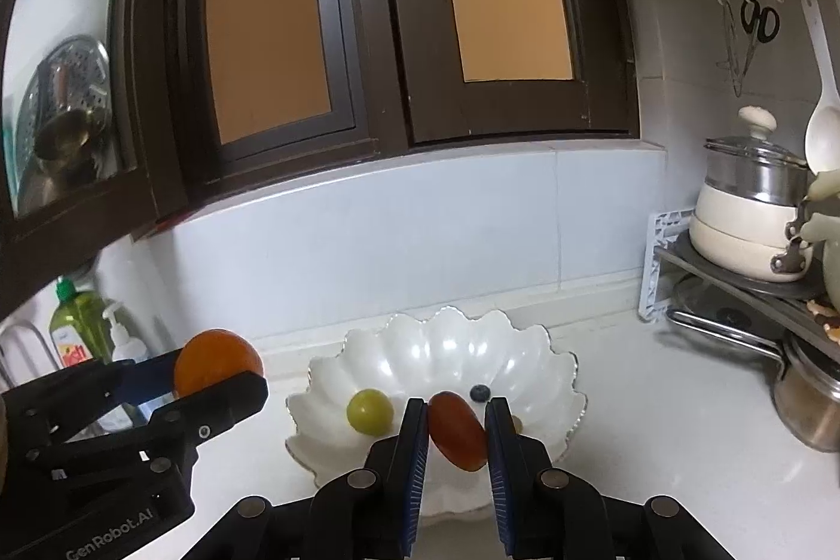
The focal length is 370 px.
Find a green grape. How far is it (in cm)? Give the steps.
Location: (368, 411)
Endpoints: (345, 415), (394, 412)
Size in the image = sqrt((394 - 345)^2 + (415 - 412)^2) = 49 px
True size ≈ 4.9 cm
Depth = focal length * true size / size in the image = 370 * 4.9 / 49 = 37.0 cm
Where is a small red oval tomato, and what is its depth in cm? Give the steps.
Location: (456, 431)
Endpoints: (434, 445), (478, 419)
Size in the image = sqrt((478 - 434)^2 + (445 - 419)^2) = 51 px
True size ≈ 1.7 cm
Depth = focal length * true size / size in the image = 370 * 1.7 / 51 = 12.3 cm
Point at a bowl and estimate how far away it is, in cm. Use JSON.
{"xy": [451, 344], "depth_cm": 44.7}
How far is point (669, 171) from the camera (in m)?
0.46
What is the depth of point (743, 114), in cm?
28.0
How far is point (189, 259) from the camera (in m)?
0.40
